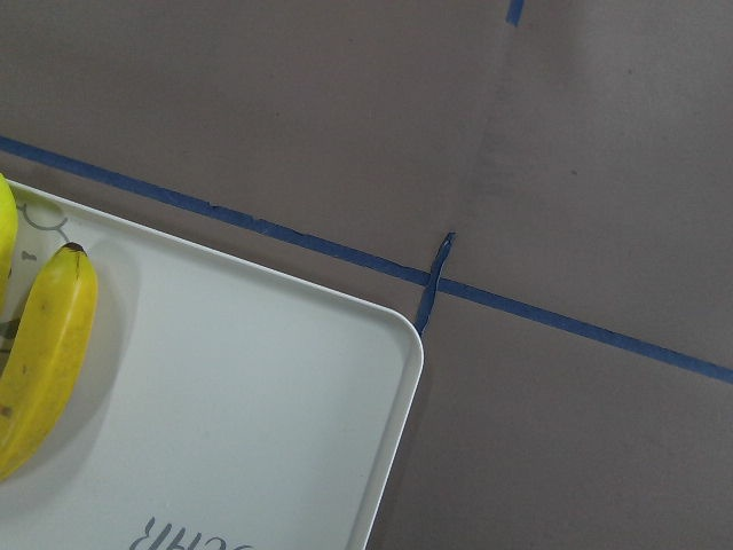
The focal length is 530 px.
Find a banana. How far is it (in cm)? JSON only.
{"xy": [49, 348], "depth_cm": 32.5}
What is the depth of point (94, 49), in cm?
37.9
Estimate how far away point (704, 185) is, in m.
0.41
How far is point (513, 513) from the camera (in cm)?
37.4
